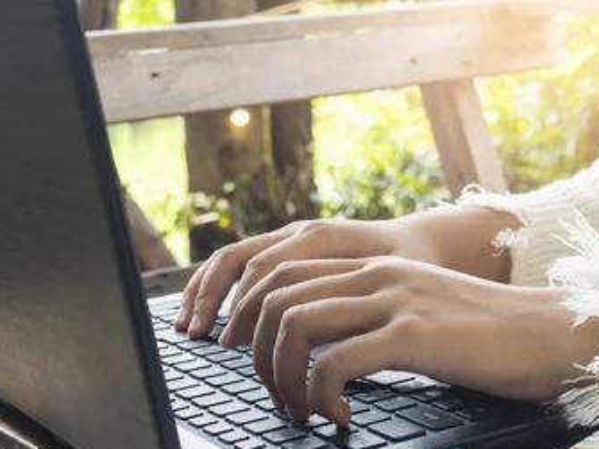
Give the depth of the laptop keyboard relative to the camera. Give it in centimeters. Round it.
about 73 centimetres
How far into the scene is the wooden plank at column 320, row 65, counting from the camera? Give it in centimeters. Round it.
about 184 centimetres
